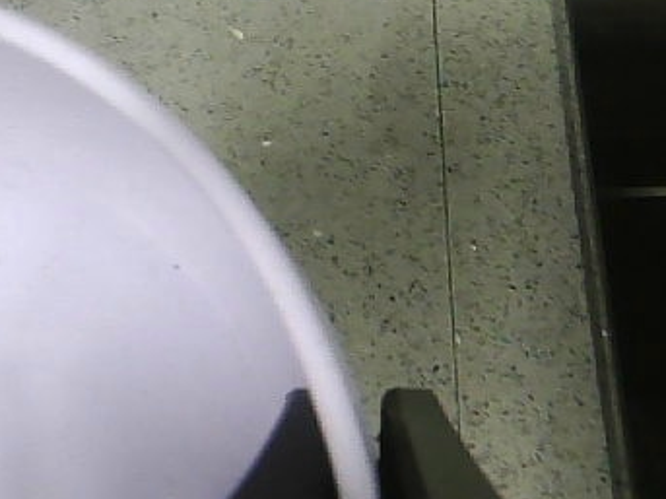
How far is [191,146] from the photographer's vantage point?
0.108 m

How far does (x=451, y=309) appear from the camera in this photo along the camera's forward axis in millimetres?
381

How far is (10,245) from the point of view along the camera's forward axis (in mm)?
156

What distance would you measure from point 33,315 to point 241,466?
4.4cm

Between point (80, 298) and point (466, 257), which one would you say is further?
point (466, 257)

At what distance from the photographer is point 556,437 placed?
358mm

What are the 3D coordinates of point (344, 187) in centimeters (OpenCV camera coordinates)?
(0.5, -2.7, 40.7)

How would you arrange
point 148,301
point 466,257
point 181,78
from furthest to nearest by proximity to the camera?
1. point 181,78
2. point 466,257
3. point 148,301

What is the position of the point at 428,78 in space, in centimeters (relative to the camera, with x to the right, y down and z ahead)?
(4.3, -7.7, 42.7)

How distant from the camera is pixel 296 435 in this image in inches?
4.04

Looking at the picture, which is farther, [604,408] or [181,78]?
[181,78]

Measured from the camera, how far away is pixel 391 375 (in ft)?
1.220

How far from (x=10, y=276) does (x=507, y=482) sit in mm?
240

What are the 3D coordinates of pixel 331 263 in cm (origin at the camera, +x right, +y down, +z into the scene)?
(-0.1, 0.5, 39.3)

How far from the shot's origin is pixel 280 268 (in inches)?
4.03

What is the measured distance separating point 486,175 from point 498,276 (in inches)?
1.83

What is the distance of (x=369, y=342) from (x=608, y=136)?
13.6cm

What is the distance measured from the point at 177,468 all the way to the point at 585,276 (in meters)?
0.267

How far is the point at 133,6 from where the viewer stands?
0.454 m

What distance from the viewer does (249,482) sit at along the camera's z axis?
0.305ft

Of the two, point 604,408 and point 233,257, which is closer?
point 233,257

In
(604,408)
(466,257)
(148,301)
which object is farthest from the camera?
(466,257)

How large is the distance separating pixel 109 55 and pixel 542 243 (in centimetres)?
21.4
